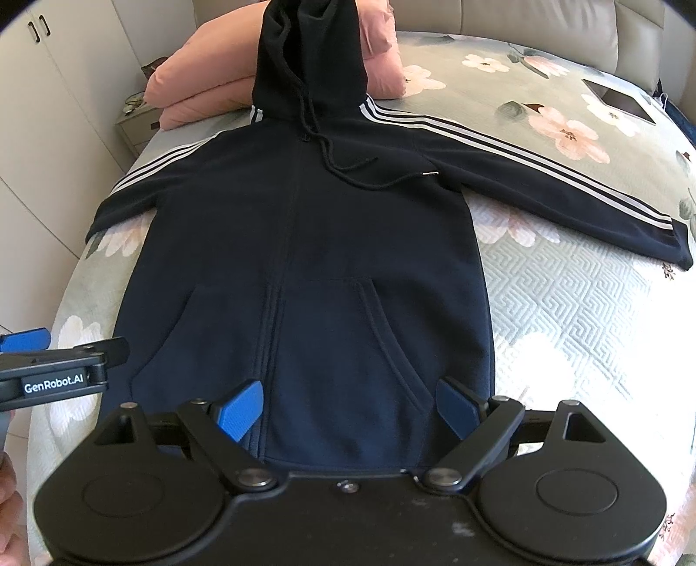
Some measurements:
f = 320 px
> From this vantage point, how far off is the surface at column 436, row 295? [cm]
36.4 cm
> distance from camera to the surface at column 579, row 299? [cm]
34.9 cm
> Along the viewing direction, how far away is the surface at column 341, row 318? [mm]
367 mm
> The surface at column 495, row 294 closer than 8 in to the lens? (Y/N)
N
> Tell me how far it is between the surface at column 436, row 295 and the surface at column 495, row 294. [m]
0.077 m
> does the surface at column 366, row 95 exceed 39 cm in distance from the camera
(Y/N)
Y
